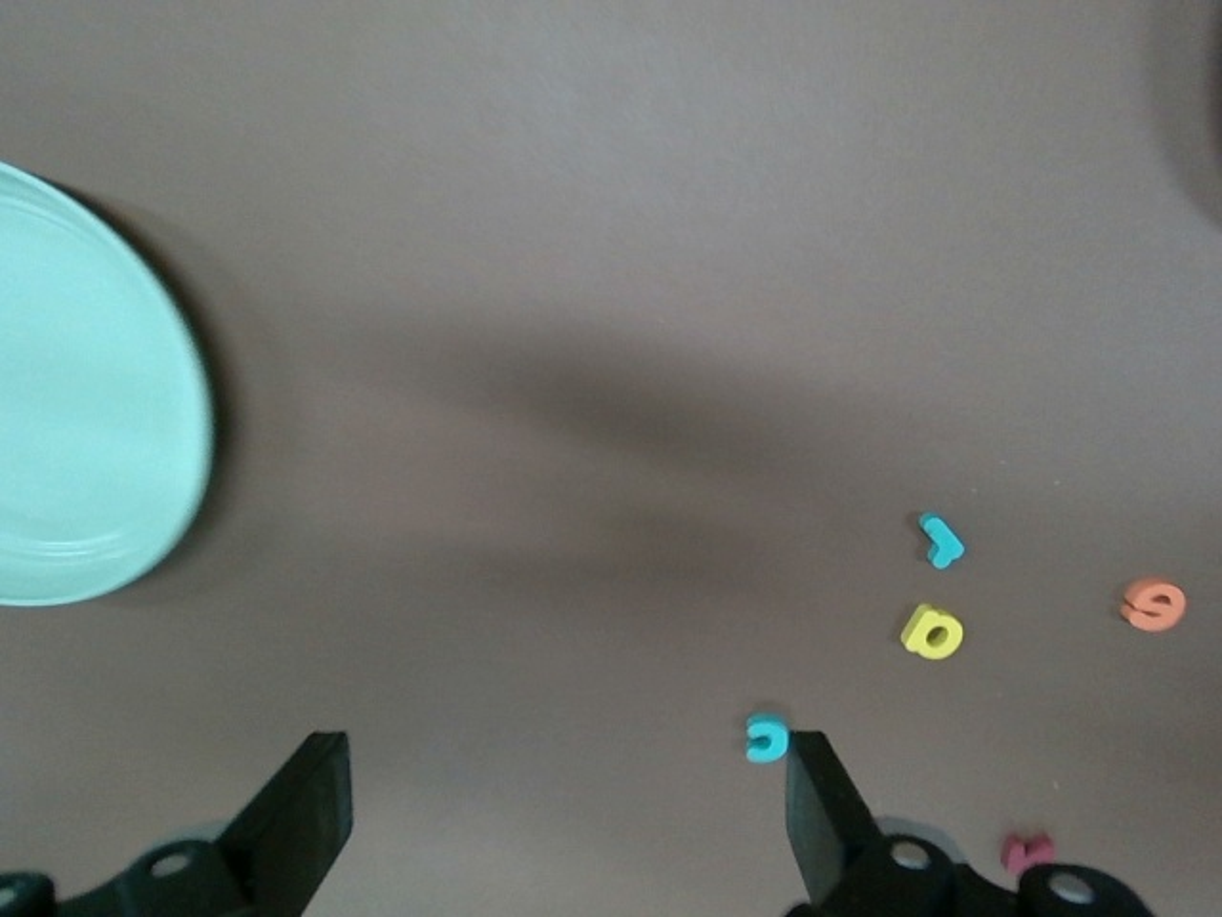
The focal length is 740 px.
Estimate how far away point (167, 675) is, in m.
0.380
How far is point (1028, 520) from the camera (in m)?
0.347
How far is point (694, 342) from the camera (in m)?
0.324
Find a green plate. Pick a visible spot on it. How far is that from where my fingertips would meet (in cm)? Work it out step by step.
Where the fingertips would meet: pixel (570, 746), depth ~ 16.4 cm
Green plate: pixel (104, 383), depth ~ 32.8 cm
Forward = object depth - fingertip depth = 32.8 - 16.4 = 16.4 cm
Right of the fingertips ~ -21.9 cm
Down from the fingertips ~ -10.0 cm
Straight-line distance = sqrt(forward**2 + right**2 + down**2) = sqrt(16.4**2 + (-21.9)**2 + (-10.0)**2) = 29.1 cm
